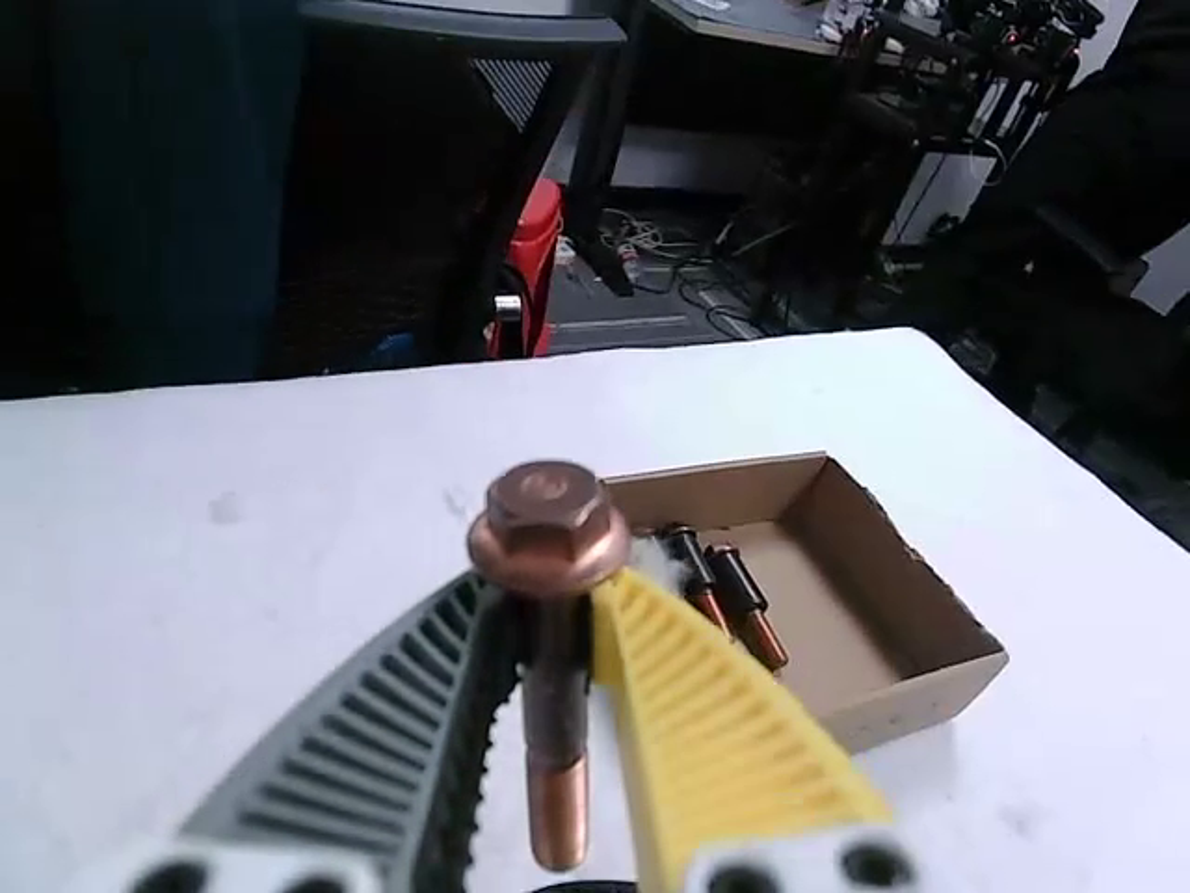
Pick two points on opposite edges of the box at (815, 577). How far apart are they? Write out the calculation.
Actual size ≈ 16.3 cm
Endpoints: (711, 467), (948, 717)
Size in pixels = sqrt((948 - 711)^2 + (717 - 467)^2) = 344 px
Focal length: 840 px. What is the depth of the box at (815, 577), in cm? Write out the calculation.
Depth = focal length * actual size / size in pixels = 840 * 16.3 / 344 = 39.8 cm
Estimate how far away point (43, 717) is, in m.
0.321
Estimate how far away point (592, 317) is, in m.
2.006
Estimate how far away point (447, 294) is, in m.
0.735
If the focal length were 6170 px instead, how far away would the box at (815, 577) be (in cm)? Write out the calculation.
Depth = focal length * actual size / size in pixels = 6170 * 16.3 / 344 = 292.4 cm
